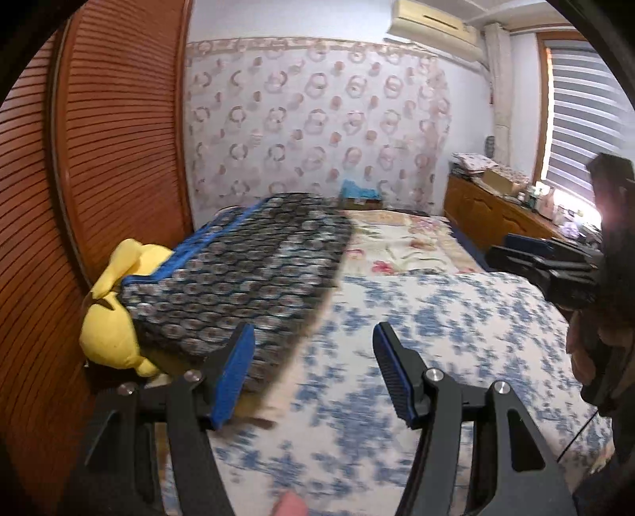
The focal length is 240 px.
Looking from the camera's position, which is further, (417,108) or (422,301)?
(417,108)

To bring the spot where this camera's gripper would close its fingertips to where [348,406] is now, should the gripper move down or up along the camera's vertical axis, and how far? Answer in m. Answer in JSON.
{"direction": "down", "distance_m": 0.112}

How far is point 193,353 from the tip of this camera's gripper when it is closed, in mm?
101

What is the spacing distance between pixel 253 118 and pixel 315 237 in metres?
1.816

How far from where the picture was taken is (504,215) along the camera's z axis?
52.77 inches

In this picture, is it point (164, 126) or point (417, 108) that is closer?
point (164, 126)

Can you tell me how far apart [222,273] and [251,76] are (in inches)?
77.64

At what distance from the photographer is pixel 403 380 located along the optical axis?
0.073 meters

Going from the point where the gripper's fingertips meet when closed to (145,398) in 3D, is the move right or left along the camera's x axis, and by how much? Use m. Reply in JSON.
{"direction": "left", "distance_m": 0.058}

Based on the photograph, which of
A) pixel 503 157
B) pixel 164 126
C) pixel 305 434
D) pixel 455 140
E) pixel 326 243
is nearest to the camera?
pixel 305 434

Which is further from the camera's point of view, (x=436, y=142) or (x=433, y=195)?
(x=433, y=195)

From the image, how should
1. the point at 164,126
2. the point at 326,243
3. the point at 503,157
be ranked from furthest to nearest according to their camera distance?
the point at 503,157 → the point at 164,126 → the point at 326,243

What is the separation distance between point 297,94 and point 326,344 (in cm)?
195.3

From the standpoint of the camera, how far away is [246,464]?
15.2 centimetres

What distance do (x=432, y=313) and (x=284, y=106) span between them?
1.908m

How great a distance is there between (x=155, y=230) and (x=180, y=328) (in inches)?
32.51

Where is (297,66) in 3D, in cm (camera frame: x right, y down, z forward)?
(-13.7, -155.7, 146.3)

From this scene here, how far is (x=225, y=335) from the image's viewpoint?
0.586 ft

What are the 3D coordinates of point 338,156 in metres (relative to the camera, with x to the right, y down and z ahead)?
(0.200, -0.888, 1.909)

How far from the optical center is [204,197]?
1976 mm

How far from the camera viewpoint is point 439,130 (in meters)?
1.753

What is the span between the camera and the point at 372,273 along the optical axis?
0.915m

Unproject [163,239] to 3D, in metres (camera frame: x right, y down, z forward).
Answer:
(-0.625, -0.092, 0.863)

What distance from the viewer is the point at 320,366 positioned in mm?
259

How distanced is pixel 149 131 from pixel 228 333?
890 mm

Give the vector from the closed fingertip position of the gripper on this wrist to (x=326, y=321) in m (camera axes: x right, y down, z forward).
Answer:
(0.016, 0.045, 0.190)

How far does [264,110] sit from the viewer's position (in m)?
1.641
